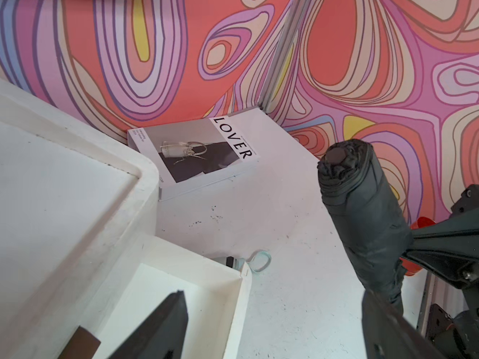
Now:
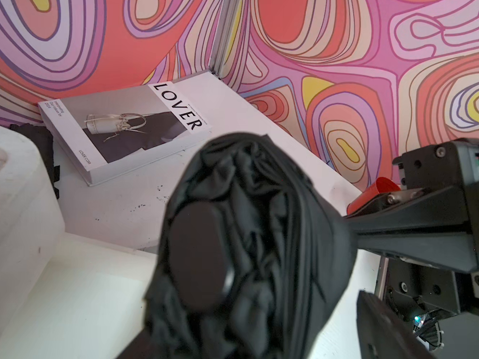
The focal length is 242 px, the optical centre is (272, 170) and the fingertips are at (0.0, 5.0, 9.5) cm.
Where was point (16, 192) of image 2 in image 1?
[146, 199]
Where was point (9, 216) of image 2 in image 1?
[141, 216]
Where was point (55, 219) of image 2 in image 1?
[154, 223]
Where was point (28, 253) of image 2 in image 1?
[138, 247]
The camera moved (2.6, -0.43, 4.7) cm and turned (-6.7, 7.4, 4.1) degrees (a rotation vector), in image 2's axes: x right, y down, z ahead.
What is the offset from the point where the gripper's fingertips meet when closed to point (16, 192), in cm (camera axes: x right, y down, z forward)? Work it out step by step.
Match in image 1: (146, 199)
Lens distortion: small
Corrected for the turn = (146, 199) rotated by (6.7, -7.4, -4.1) degrees = (106, 182)
Disparity in x = 106 − 16 = 90 px
Pixels from centre = 106 − 272 = -166 px
Depth = (focal length × move right − pixels from centre × move ahead) / disparity = (242 × 2.6 − (-166) × 4.7) / 90 = (629.2 − (-780.2)) / 90 = 1409.4 / 90 = 15.7 cm
Right of the camera ≈ -16.7 cm
Down from the camera ≈ 1.3 cm
Offset = (right, down, depth) − fingertips = (-16.7, 1.3, 15.7) − (0.0, 5.0, 9.5) = (-16.7, -3.7, 6.2) cm
Would closing now pinch that exact spot? no
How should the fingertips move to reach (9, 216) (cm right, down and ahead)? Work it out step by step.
Match in image 1: (141, 216)
Lens distortion: small
Corrected for the turn = (141, 216) rotated by (6.7, -7.4, -4.1) degrees = (103, 201)
Disparity in x = 103 − 9 = 94 px
Pixels from centre = 103 − 272 = -169 px
Depth = (focal length × move right − pixels from centre × move ahead) / disparity = (242 × 2.6 − (-169) × 4.7) / 94 = (629.2 − (-794.3)) / 94 = 1423.5 / 94 = 15.1 cm
Right of the camera ≈ -16.5 cm
Down from the camera ≈ 2.7 cm
Offset = (right, down, depth) − fingertips = (-16.5, 2.7, 15.1) − (0.0, 5.0, 9.5) = (-16.5, -2.3, 5.6) cm
Would closing now pinch that exact spot? no
